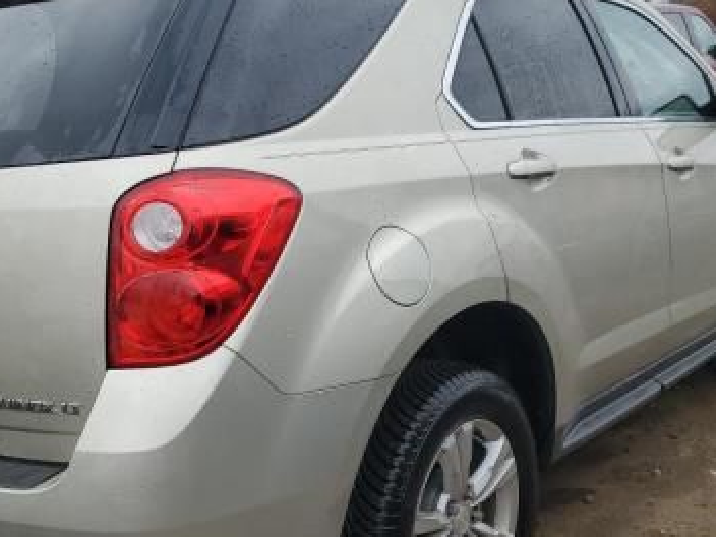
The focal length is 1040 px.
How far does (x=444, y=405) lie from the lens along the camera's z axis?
2.44 meters

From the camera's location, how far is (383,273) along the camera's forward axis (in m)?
2.28

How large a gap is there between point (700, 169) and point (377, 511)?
2.16 metres

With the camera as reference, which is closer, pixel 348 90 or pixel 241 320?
pixel 241 320

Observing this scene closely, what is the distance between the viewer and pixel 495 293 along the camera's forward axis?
8.63 feet

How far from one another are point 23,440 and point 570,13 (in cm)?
228

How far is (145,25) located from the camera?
2265 mm

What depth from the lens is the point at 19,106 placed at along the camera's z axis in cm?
230

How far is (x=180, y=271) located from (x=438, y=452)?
2.72 feet

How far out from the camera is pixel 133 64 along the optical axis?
222 centimetres

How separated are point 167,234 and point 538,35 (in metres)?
1.68

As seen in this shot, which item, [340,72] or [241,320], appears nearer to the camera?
[241,320]

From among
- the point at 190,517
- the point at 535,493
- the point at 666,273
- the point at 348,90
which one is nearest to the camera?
the point at 190,517

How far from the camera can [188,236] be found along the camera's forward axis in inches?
79.1

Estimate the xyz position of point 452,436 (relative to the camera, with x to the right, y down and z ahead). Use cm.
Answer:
(23, 41, 252)

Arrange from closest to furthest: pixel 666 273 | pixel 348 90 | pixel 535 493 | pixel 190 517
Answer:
pixel 190 517
pixel 348 90
pixel 535 493
pixel 666 273

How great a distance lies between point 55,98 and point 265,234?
580 mm

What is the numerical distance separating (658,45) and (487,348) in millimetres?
1771

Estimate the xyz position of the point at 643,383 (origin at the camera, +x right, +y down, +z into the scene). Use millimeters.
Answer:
(981, 396, 3583)

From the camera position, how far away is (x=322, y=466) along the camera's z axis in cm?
215

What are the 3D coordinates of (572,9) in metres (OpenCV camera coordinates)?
(0.70, -0.84, 3.49)

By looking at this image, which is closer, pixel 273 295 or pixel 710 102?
pixel 273 295

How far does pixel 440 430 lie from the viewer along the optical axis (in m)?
2.43
